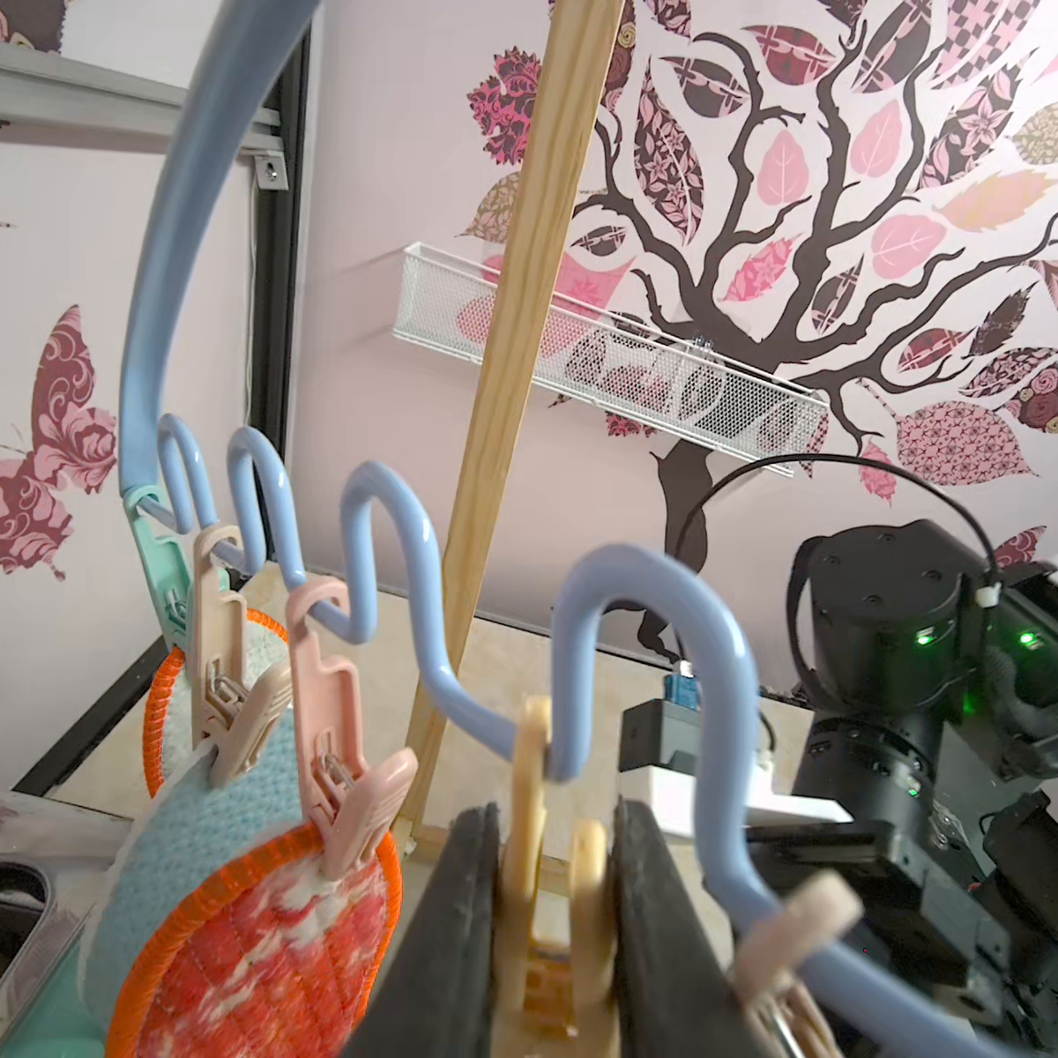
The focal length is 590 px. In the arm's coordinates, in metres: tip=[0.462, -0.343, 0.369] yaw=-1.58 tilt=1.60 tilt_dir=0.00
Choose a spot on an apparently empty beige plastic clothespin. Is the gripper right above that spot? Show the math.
Apparently empty beige plastic clothespin: pixel (536, 778)
Spot straight below the gripper: (545, 841)
Gap right in the image: about -0.006 m
Gap up in the image: about -0.007 m (as if seen from straight overhead; perspective puts the point's pixel above the landing spot)
Image right, in the arm's axes = (cos(yaw), sin(yaw)) = (cos(-1.58), sin(-1.58)) = (-0.009, -1.000)
Image up, in the arm's axes = (-sin(yaw), cos(yaw)) = (1.000, -0.009)
Move = gap right * image right + gap up * image up = -0.006 * (-0.009, -1.000) + (-0.007) * (1.000, -0.009) = (-0.007, 0.006) m
Goal = tip + move = (0.462, -0.343) + (-0.007, 0.006) = (0.455, -0.337) m
Distance to move = sqrt((-0.007)^2 + 0.006^2) = 0.009 m
Lined up (within 0.02 m)? 0.009 < 0.02, so yes
